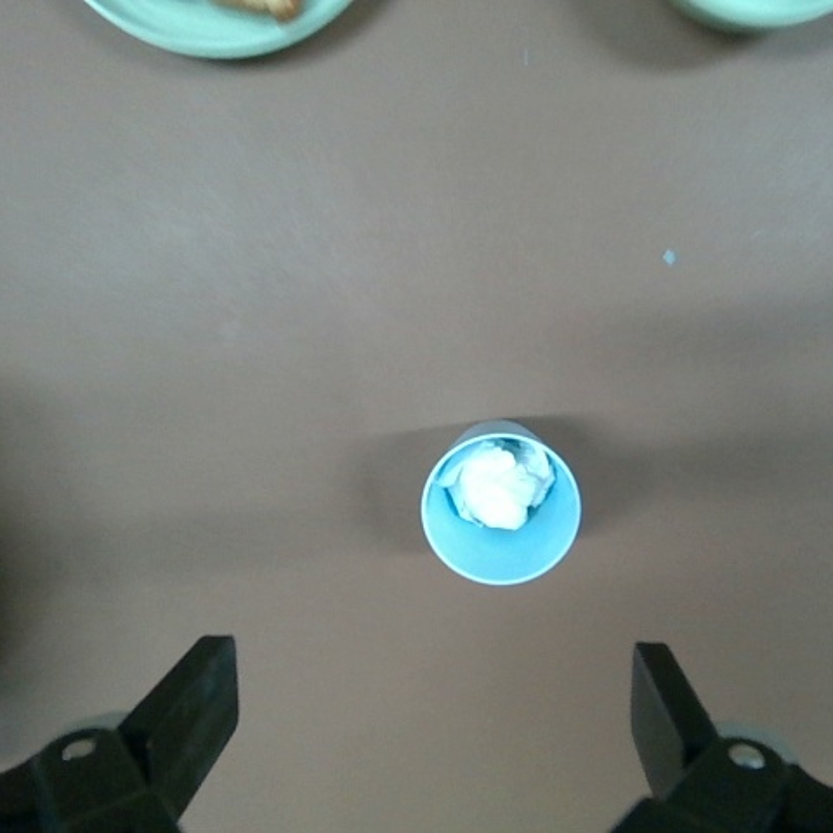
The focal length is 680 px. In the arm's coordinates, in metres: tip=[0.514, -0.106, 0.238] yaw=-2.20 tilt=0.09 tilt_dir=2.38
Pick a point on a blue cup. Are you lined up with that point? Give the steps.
Blue cup: at (490, 556)
Where the gripper would land: (462, 472)
Offset right in the picture ≈ 0.013 m
Offset up in the picture ≈ -0.042 m
Picture right, in the arm's axes = (cos(yaw), sin(yaw)) = (cos(-2.20), sin(-2.20)) = (-0.589, -0.808)
Picture up, in the arm's axes = (-sin(yaw), cos(yaw)) = (0.808, -0.589)
Move = offset right · picture right + offset up · picture up = 0.013 · (-0.589, -0.808) + (-0.042) · (0.808, -0.589) = (-0.042, 0.014) m
Goal = tip + move = (0.514, -0.106) + (-0.042, 0.014) = (0.472, -0.092) m
Length of the move = √((-0.042)² + 0.014²) = 0.044 m
Lined up (within 0.02 m)? 0.044 ≥ 0.02, so no
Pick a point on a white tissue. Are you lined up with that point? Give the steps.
White tissue: at (500, 478)
Where the gripper would land: (462, 472)
Offset right in the picture ≈ 0.020 m
Offset up in the picture ≈ -0.003 m
Picture right, in the arm's axes = (cos(yaw), sin(yaw)) = (cos(-2.20), sin(-2.20)) = (-0.589, -0.808)
Picture up, in the arm's axes = (-sin(yaw), cos(yaw)) = (0.808, -0.589)
Move = offset right · picture right + offset up · picture up = 0.020 · (-0.589, -0.808) + (-0.003) · (0.808, -0.589) = (-0.014, -0.014) m
Goal = tip + move = (0.514, -0.106) + (-0.014, -0.014) = (0.500, -0.120) m
Length of the move = √((-0.014)² + (-0.014)²) = 0.01980 m
Lined up (within 0.02 m)? 0.01980 < 0.02, so yes
